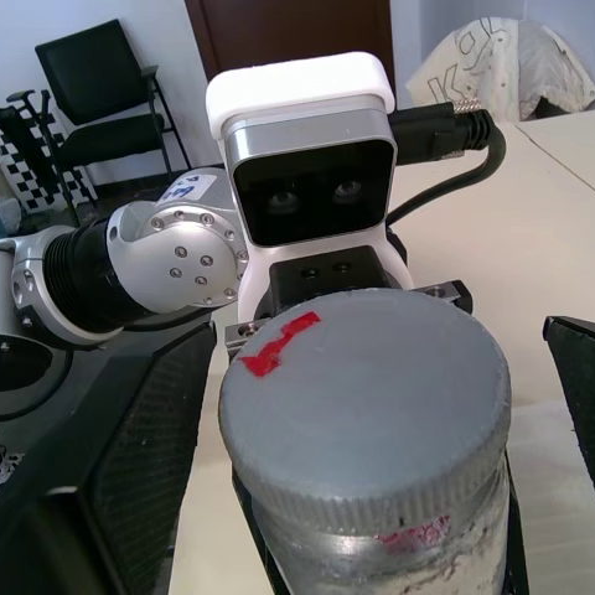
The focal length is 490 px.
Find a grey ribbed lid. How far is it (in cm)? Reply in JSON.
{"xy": [374, 428], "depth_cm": 7.0}
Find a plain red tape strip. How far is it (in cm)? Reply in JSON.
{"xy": [265, 362], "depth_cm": 8.3}
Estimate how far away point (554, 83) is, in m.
1.122
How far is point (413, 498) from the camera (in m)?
0.063
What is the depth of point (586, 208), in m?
0.473
